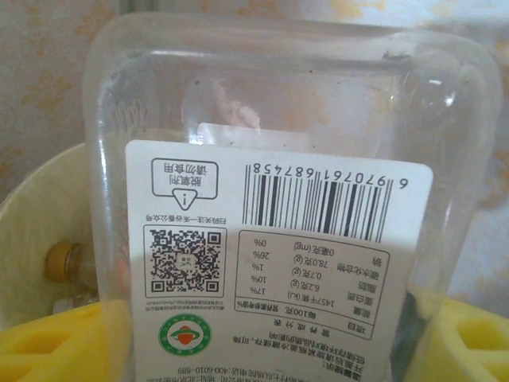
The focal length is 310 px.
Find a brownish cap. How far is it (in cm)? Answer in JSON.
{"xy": [57, 256], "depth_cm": 29.9}
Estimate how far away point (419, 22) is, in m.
0.258
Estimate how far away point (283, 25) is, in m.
0.309
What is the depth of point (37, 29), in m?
0.295
